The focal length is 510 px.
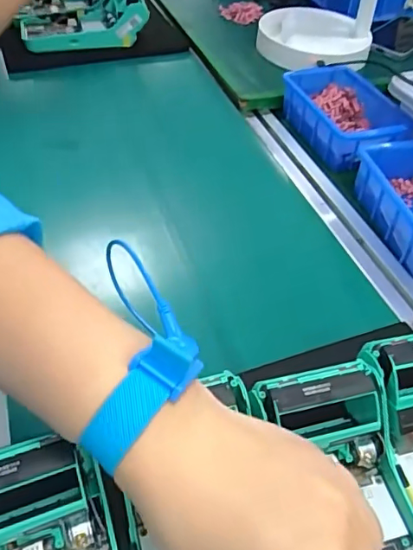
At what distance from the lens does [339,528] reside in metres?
0.207

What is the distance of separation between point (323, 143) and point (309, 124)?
38 millimetres

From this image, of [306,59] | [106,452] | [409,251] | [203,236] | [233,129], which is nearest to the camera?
[106,452]

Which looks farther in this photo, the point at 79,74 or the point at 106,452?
the point at 79,74

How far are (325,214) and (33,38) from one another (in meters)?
0.456

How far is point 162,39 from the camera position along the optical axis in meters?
0.687

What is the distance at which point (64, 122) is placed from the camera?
0.719 metres

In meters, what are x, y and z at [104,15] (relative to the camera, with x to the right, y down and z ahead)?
(-0.142, -0.362, 0.681)

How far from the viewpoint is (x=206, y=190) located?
2.760 feet

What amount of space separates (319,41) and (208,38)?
0.175 meters

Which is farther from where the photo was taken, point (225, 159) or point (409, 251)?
point (225, 159)

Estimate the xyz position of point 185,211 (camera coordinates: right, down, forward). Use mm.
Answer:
(-36, -113, 876)

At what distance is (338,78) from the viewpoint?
589mm

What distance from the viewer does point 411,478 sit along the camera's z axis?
31.2cm

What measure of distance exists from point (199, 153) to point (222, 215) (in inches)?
4.66

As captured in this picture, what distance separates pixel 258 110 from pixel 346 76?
0.116 m

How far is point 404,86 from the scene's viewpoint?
50.0cm

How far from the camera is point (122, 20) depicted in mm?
645

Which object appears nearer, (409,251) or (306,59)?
(409,251)

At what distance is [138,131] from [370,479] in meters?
0.600

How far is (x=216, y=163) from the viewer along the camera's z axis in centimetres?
81.0

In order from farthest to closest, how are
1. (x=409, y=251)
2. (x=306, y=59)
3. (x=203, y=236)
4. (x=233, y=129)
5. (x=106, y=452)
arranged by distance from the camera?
(x=203, y=236) > (x=233, y=129) > (x=306, y=59) > (x=409, y=251) > (x=106, y=452)

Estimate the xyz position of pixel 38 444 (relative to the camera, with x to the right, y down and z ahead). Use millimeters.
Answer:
(-83, 83, 263)
